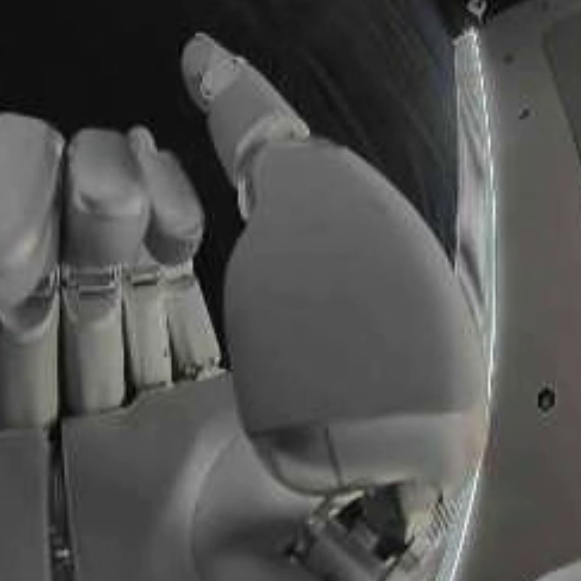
Q1. I want to know how far the surface at <396, 77> is from the camera. Use feet. Reply in plain English.
A1. The image puts the surface at <396, 77> at a depth of 4.9 feet.

Q2. distance camera the surface at <320, 94>
Use feet. Reply in plain English.
A2. The camera sees the surface at <320, 94> at a depth of 3.3 feet.

Q3. which one is more distant the surface at <432, 120> or the surface at <451, 5>
Reply in plain English.
A3. Between the surface at <432, 120> and the surface at <451, 5>, the more distant from the lens is the surface at <451, 5>.

